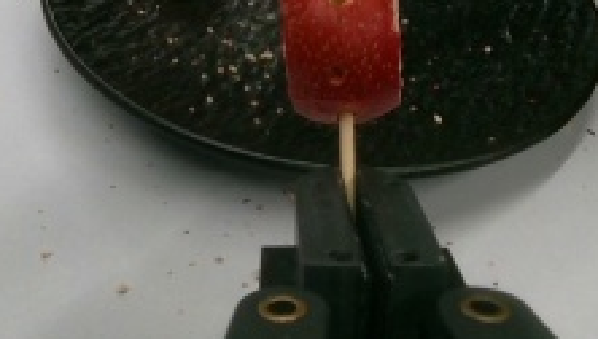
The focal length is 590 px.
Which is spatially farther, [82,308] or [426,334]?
[82,308]

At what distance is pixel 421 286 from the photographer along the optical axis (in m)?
0.076

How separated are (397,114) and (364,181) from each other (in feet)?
0.315

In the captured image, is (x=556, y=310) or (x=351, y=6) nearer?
(x=351, y=6)

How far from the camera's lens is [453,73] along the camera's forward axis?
0.210 metres

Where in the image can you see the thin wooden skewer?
(343, 149)

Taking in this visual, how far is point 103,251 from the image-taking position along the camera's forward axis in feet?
0.525

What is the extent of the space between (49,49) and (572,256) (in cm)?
19.0

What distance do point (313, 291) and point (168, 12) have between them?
165mm

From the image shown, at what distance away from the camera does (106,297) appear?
15.1cm

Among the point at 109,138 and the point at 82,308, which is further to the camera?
the point at 109,138

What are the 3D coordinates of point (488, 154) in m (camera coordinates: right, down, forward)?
(0.054, -0.004, 0.169)

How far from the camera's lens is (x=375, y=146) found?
17.2 centimetres

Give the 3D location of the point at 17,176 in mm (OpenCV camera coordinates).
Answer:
(-85, 2, 174)

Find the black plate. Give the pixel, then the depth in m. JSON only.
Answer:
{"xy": [507, 22], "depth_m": 0.232}

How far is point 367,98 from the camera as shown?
92 millimetres

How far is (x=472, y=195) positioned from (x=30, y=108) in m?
0.147

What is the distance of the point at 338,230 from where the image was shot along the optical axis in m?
0.086

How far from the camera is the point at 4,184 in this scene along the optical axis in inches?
6.74
